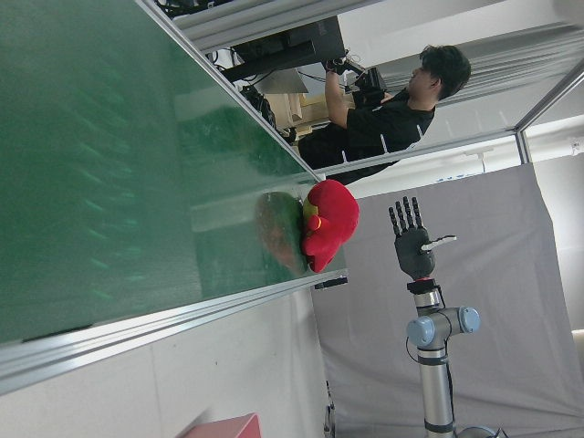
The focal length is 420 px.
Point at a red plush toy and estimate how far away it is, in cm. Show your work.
Position in the image: (321, 232)
Edges: (329, 262), (331, 180)
Size in the image = √((331 - 329)² + (262 - 180)²) = 82 px
Real size ≈ 17.1 cm
Distance from the camera = focal length × real size / size in the image = 420 × 17.1 / 82 = 87.6 cm
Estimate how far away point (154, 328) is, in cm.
28.1
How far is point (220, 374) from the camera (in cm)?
81.3
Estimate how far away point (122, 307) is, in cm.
25.1
